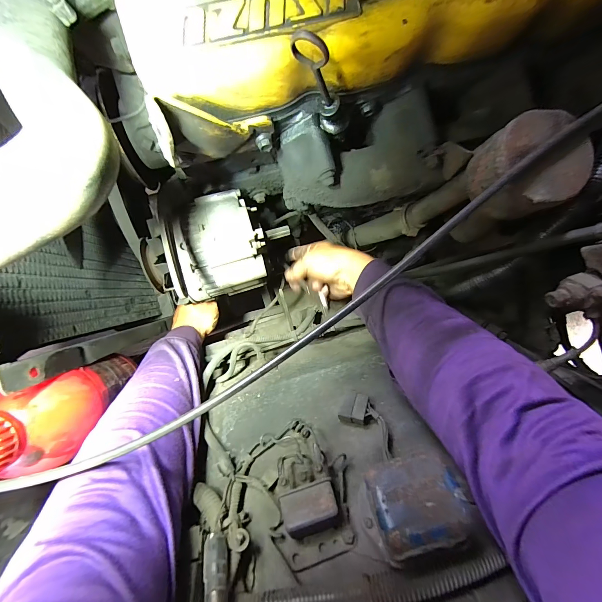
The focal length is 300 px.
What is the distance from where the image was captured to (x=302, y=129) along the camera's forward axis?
0.318m

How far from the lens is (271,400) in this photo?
0.363 metres

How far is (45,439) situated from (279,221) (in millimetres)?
409

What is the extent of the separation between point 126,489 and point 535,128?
0.426m

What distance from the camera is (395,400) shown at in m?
0.336

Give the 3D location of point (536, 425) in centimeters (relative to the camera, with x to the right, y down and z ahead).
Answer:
(16.3, 8.6, 20.6)

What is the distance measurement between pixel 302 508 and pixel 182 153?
349mm

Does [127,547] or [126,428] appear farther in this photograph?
[126,428]

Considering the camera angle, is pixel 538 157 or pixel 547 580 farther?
pixel 538 157

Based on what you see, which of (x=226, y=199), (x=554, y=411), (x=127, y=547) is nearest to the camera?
(x=127, y=547)

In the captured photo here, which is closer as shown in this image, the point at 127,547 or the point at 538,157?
the point at 127,547

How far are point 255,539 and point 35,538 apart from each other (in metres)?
0.166

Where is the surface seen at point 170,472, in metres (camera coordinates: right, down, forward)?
(-0.111, 0.146, 0.253)

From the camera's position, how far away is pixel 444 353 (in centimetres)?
26.5

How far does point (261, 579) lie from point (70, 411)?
21.8cm

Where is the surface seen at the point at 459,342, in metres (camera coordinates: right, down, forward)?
(0.141, 0.037, 0.264)

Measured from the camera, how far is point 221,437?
1.121 ft

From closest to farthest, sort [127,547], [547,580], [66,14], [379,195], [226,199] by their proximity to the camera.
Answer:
1. [547,580]
2. [127,547]
3. [66,14]
4. [379,195]
5. [226,199]

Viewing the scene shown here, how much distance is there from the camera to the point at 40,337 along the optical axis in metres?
0.290

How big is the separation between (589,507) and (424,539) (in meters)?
0.093

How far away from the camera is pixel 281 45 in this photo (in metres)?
0.235

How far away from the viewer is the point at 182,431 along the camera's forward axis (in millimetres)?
293

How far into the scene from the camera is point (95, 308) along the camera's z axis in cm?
39.7
